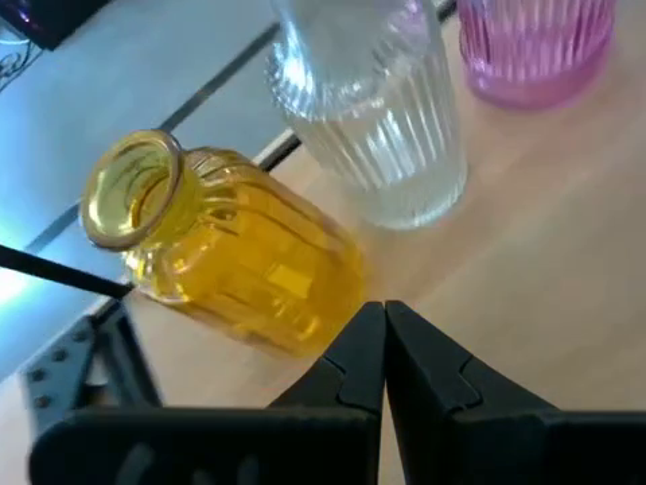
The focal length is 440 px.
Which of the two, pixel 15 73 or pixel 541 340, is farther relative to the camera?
pixel 15 73

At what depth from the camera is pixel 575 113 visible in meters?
0.190

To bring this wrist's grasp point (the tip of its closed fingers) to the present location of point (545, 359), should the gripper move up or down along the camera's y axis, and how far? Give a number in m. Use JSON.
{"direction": "down", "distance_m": 0.025}

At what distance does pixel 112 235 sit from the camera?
0.128m

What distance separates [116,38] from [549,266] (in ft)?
8.151

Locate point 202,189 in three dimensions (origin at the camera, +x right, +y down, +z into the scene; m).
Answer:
(-0.035, -0.016, 0.131)

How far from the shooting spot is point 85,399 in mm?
274

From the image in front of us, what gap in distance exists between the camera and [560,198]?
0.180 m

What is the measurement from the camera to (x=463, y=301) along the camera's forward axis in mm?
182

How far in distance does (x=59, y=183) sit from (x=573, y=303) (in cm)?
216.8

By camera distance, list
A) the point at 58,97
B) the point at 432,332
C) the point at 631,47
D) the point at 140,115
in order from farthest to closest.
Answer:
the point at 58,97
the point at 140,115
the point at 631,47
the point at 432,332

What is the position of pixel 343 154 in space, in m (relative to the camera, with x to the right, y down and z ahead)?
(0.008, -0.031, 0.154)

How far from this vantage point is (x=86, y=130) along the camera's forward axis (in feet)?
6.521

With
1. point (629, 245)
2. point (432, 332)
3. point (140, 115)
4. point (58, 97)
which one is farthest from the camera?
point (58, 97)

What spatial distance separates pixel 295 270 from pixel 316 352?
2.22 inches

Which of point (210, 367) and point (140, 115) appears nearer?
point (210, 367)

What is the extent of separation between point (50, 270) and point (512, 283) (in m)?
0.202

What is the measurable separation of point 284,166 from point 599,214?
156 millimetres

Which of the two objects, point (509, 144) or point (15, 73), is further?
point (15, 73)

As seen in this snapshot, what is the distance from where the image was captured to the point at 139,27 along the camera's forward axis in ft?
6.969

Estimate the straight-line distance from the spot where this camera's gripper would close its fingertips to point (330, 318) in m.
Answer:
0.081

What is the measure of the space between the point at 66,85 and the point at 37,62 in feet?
1.225

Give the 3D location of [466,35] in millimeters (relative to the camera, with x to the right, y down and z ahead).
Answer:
(64, -93, 192)

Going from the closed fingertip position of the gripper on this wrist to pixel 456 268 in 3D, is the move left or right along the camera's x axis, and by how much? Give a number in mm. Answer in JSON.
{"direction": "right", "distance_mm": 42}

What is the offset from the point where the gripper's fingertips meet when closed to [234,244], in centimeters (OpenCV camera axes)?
(-4.3, -1.9, 2.9)

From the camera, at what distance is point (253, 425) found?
1.36 inches

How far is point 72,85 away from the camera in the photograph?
2.166 m
